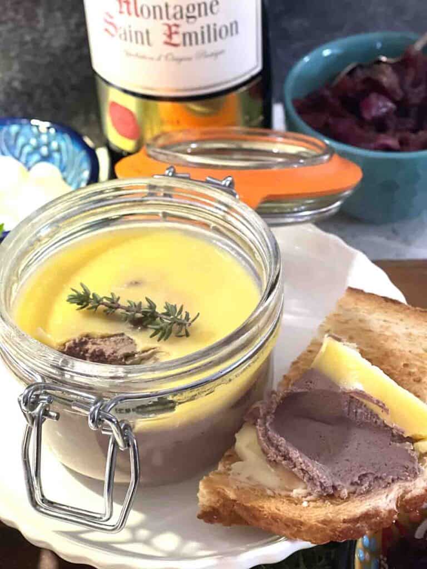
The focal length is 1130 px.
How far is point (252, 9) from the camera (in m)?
0.483
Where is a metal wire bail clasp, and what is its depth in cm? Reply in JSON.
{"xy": [96, 422], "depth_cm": 35.6}
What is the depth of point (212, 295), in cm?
40.7
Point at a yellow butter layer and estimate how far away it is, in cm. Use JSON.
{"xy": [138, 280], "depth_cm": 41.6}
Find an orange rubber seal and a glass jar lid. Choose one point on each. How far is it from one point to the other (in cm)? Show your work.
Orange rubber seal: at (260, 178), depth ~ 46.2 cm
Glass jar lid: at (256, 168), depth ~ 46.8 cm
Gap in the image plane ~ 0.5 cm
Depth gap = 46.8 - 46.2 = 0.6 cm
Total distance = sqrt(gap in the image plane**2 + depth gap**2) = sqrt(0.5**2 + 0.6**2) = 0.8 cm
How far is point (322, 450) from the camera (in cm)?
37.4
